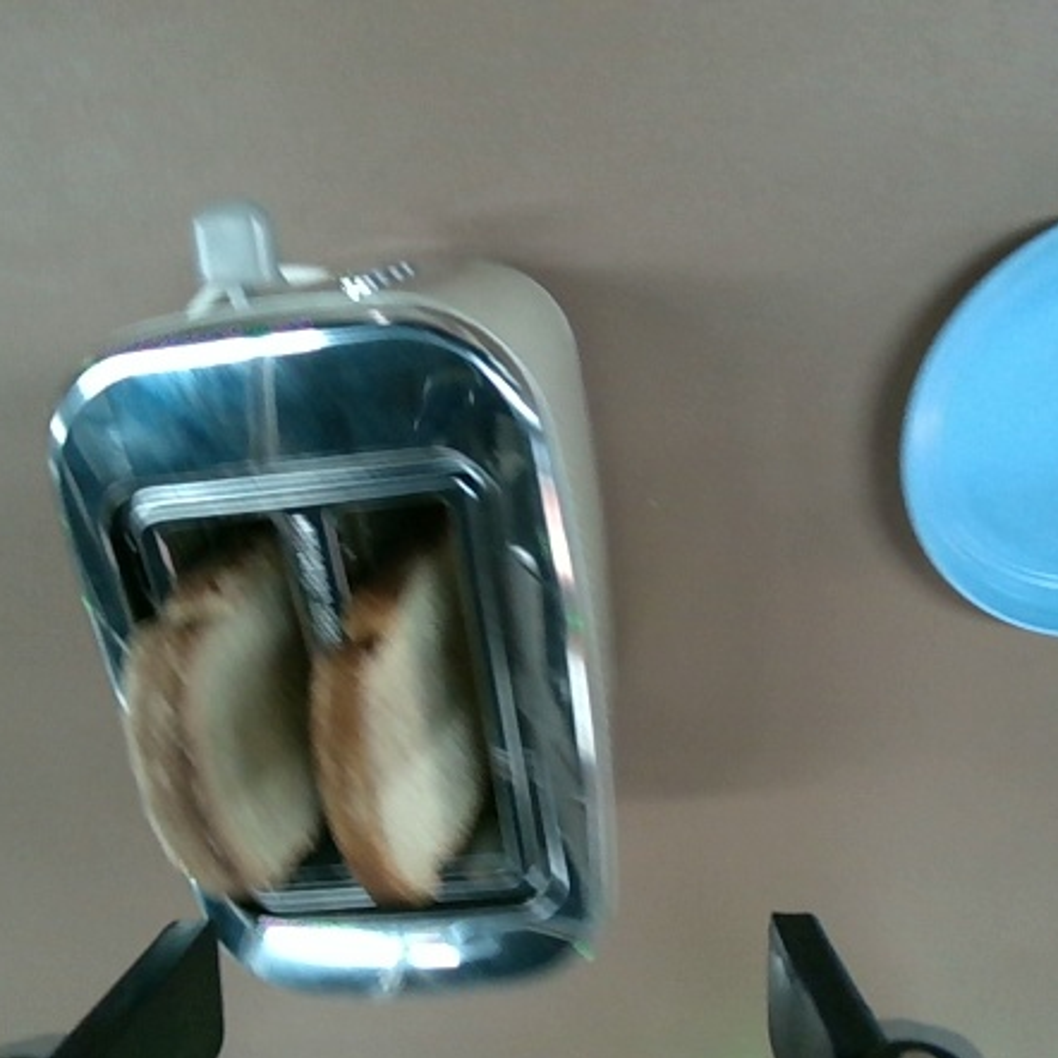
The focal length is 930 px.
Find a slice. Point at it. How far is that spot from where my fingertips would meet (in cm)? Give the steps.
Where the fingertips would meet: at (500, 934), depth ~ 16.4 cm
Slice: at (219, 671), depth ~ 26.5 cm
Forward = object depth - fingertip depth = 26.5 - 16.4 = 10.1 cm
Right of the fingertips ~ -8.7 cm
Down from the fingertips ~ -3.7 cm
Total distance = sqrt(forward**2 + right**2 + down**2) = sqrt(10.1**2 + (-8.7)**2 + (-3.7)**2) = 13.8 cm
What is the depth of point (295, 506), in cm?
26.7
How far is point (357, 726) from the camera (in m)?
0.258
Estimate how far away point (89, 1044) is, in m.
0.114
